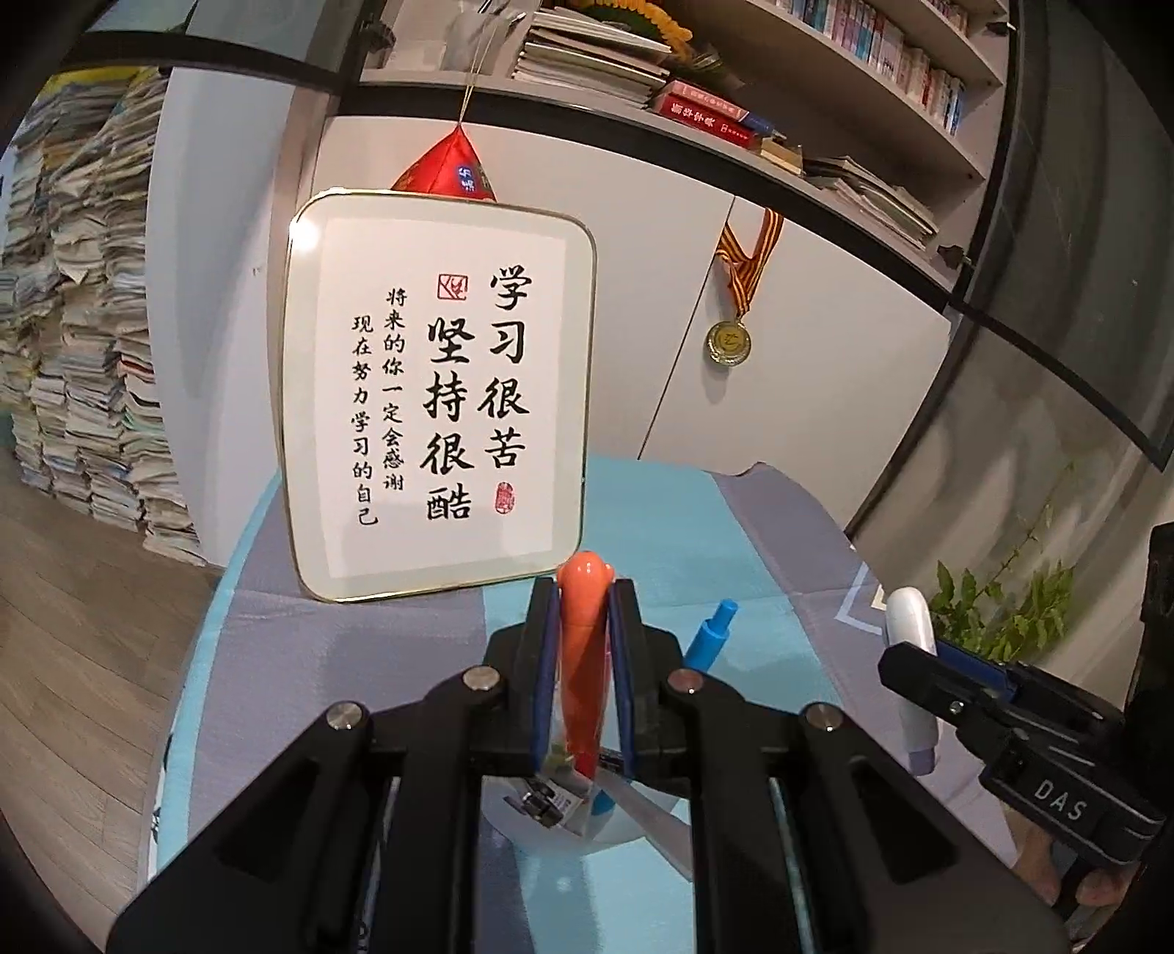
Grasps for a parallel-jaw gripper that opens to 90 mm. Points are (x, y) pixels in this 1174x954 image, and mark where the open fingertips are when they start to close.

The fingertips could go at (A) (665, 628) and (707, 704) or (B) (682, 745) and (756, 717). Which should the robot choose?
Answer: A

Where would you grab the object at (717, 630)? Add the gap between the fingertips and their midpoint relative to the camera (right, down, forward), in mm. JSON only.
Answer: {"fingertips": [[646, 652], [723, 672]], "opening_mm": 31, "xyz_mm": [34, 66, 150]}

